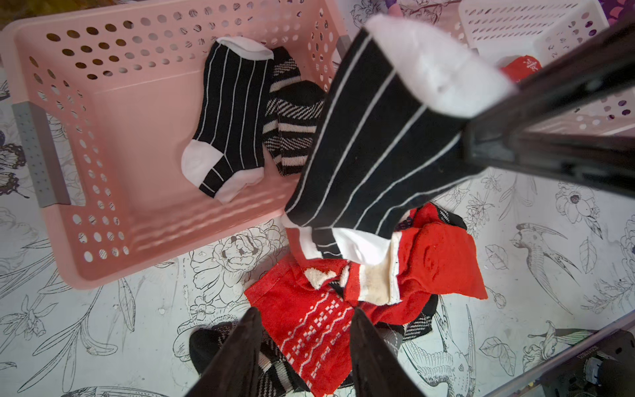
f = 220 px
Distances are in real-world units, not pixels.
How far is it from the point at (87, 293) over to the point at (211, 277)? 11.9cm
Of the point at (211, 277) and the point at (310, 57), which is a longer way from the camera? The point at (310, 57)
I want to know how far the point at (235, 276) is from the camera. 26.0cm
